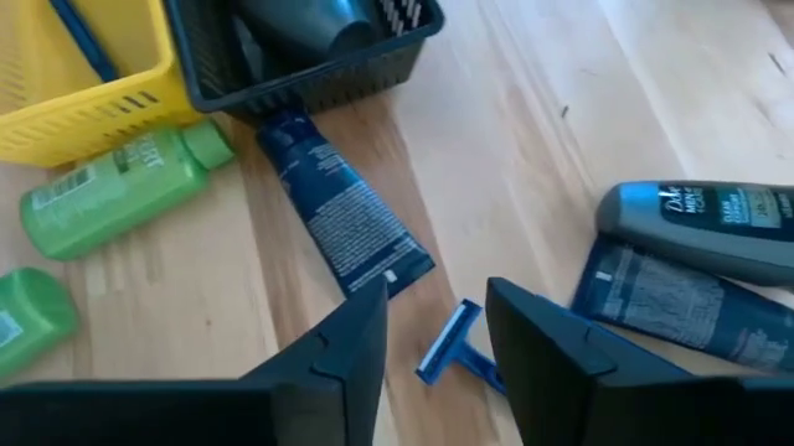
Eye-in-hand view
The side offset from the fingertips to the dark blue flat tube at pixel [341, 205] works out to 4.0 cm left.
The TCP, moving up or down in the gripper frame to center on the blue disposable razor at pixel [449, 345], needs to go 5.7 cm down.
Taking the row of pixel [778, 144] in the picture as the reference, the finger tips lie below it.
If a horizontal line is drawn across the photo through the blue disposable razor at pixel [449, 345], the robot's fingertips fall above it.
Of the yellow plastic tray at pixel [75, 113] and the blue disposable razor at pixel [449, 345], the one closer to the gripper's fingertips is the blue disposable razor.
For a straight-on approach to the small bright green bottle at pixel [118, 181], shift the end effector 14.5 cm left and 0.8 cm up.
